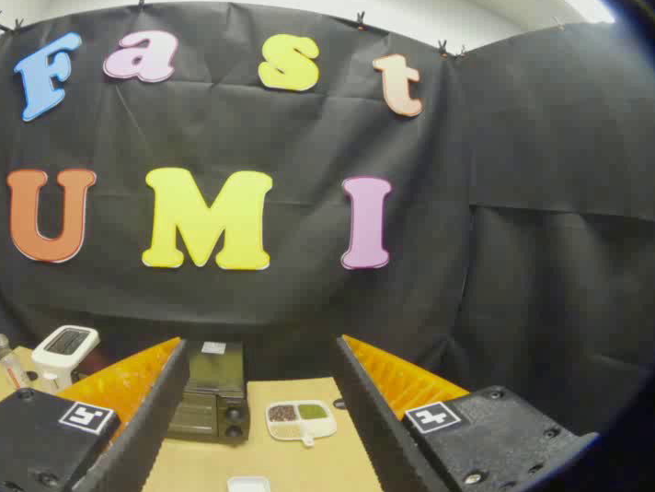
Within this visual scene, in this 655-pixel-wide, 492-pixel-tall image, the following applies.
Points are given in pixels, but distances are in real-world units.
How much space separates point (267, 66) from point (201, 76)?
20.5 centimetres

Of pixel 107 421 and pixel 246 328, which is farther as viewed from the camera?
pixel 246 328

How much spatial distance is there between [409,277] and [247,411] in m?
0.686

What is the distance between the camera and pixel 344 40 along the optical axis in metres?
0.808

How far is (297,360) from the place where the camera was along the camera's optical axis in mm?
866

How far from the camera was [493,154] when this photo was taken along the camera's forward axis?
0.891 meters

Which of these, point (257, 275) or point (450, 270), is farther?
point (450, 270)

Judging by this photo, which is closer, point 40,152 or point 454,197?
point 40,152

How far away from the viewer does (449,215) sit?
0.983 metres

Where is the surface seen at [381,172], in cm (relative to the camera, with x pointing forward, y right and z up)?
(88.4, 17.3, 25.3)

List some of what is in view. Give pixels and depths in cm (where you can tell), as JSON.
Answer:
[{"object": "bottle", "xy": [9, 360]}, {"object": "toaster", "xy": [65, 349], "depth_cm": 44.1}, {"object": "divided dish", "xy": [302, 422], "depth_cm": 58.8}, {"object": "tabletop", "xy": [191, 481]}]

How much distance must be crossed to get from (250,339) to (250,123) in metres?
0.719

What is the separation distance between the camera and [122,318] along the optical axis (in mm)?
663

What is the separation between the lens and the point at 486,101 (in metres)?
0.871

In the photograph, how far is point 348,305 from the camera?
35.65 inches

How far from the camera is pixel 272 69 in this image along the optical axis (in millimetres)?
743

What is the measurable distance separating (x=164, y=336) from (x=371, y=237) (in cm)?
69.3

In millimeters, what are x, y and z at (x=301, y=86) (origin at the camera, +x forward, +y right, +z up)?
(781, -56, 555)
